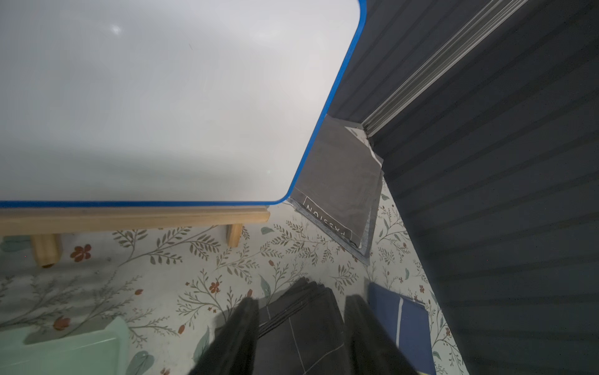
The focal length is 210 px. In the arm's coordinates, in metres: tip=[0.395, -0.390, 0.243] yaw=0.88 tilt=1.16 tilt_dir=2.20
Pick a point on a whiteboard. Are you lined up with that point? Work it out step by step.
Whiteboard: at (162, 97)
Spot straight below the gripper: (208, 331)
Gap right in the picture ≈ -0.095 m
Gap up in the picture ≈ 0.121 m
Picture right, in the arm's axes = (cos(yaw), sin(yaw)) = (cos(0.88), sin(0.88)) = (0.637, 0.771)
Picture up, in the arm's axes = (-sin(yaw), cos(yaw)) = (-0.771, 0.637)
Move = gap right × picture right + gap up × picture up = -0.095 × (0.637, 0.771) + 0.121 × (-0.771, 0.637) = (-0.154, 0.004) m
Goal = tip + move = (0.395, -0.390) + (-0.154, 0.004) = (0.241, -0.386) m
Distance to move = √((-0.154)² + 0.004²) = 0.154 m
Lined up (within 0.02 m)? 0.154 ≥ 0.02, so no
